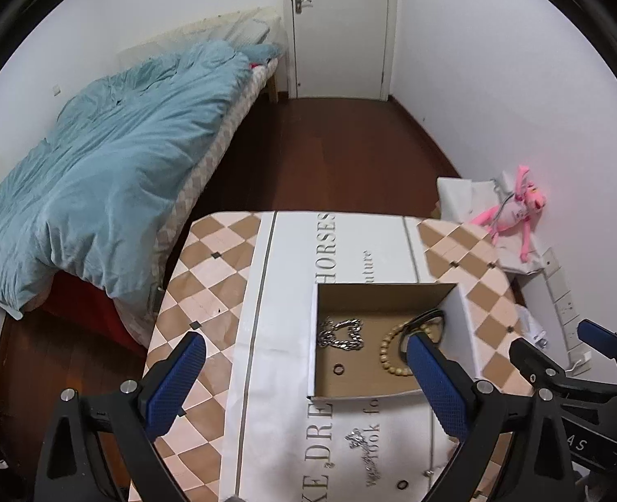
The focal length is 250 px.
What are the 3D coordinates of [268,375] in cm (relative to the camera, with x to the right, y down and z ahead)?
(-4.7, 14.5, 26.7)

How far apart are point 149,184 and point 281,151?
1129 mm

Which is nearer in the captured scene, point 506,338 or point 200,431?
point 200,431

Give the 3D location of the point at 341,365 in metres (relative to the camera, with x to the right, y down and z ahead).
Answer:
(0.039, 0.133, 0.270)

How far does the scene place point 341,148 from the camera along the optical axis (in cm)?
139.8

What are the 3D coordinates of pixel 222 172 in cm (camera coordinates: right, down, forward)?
(-46.9, -43.4, 126.7)

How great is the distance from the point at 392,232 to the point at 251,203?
829mm

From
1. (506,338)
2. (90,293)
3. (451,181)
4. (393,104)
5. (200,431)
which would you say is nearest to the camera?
(200,431)

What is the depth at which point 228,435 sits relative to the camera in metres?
0.218

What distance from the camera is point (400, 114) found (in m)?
1.806

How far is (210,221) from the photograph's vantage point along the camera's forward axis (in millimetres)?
421

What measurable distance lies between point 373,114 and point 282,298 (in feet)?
6.307

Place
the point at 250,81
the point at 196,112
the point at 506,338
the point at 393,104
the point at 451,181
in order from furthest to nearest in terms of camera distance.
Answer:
the point at 393,104, the point at 250,81, the point at 451,181, the point at 196,112, the point at 506,338

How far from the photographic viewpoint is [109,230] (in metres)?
0.281

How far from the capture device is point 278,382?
10.30 inches

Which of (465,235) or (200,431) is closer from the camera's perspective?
(200,431)

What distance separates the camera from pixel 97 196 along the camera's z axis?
280 millimetres

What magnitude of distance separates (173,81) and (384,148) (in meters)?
1.270

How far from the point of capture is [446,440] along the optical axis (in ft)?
0.664

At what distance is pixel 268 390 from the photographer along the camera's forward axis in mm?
255

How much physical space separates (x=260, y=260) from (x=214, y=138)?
0.454 metres

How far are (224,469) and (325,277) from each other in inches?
11.31

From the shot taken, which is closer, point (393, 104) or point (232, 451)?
point (232, 451)
